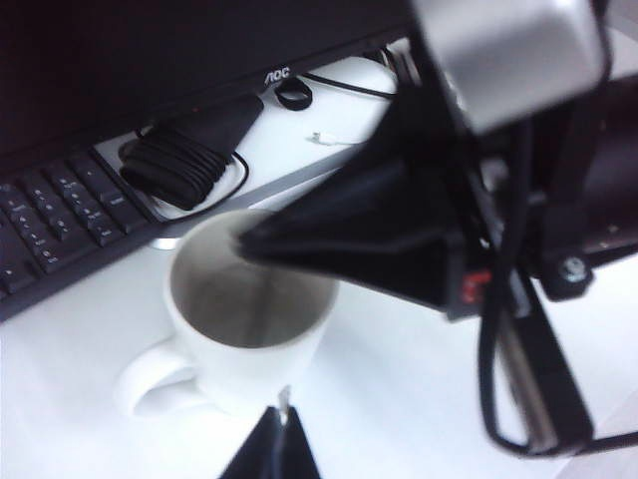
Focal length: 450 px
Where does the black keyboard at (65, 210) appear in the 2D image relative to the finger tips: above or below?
above

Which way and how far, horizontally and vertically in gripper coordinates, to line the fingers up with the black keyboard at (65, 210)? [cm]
18.9 centimeters left, then 6.5 centimeters down

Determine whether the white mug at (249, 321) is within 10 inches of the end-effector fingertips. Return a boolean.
true

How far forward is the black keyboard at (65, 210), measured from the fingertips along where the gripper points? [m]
0.242 meters

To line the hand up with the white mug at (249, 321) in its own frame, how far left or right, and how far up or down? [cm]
4.1 centimeters left, then 10.3 centimeters down

